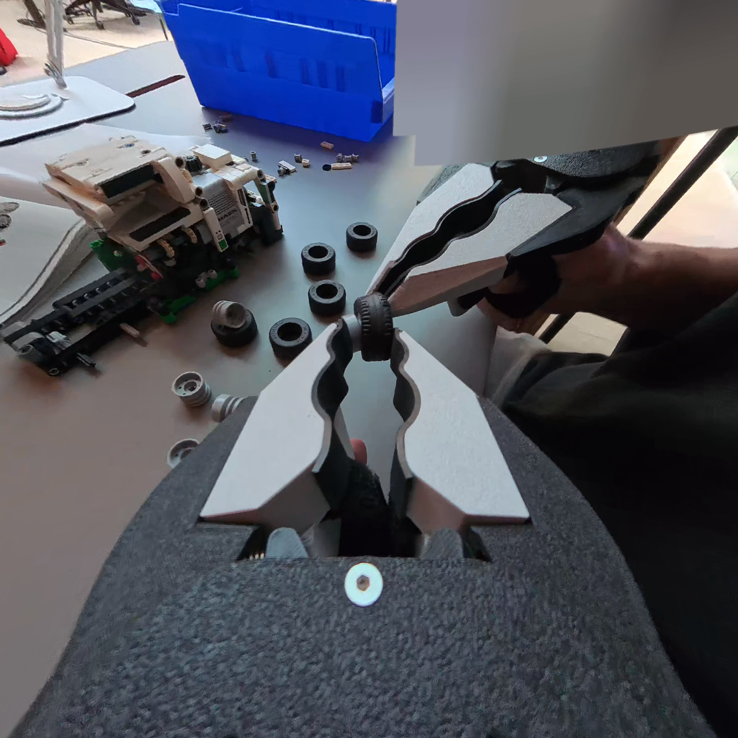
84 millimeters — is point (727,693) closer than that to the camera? No
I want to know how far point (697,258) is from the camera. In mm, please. 218 millimeters
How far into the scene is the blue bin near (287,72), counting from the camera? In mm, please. 384 millimeters
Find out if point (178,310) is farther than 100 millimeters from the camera Yes
